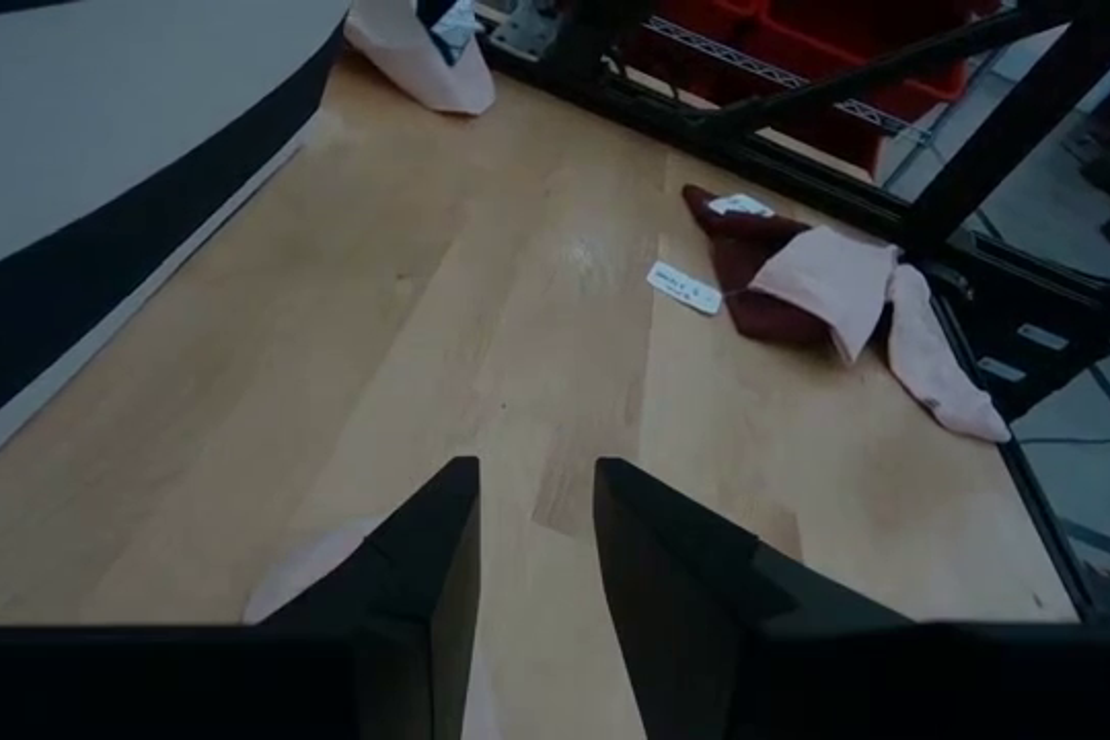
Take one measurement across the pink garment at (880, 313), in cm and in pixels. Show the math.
True span ≈ 17.3 cm
Endpoints: (790, 242), (990, 399)
Apparent span = √((990 - 790)² + (399 - 242)²) = 254 px
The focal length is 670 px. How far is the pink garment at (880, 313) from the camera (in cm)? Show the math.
Distance = focal length × true span / apparent span = 670 × 17.3 / 254 = 45.6 cm
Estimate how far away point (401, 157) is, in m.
0.45
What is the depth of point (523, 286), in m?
0.39
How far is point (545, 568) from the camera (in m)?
0.26
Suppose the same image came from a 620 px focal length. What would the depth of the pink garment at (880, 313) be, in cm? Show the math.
Distance = focal length × true span / apparent span = 620 × 17.3 / 254 = 42.2 cm
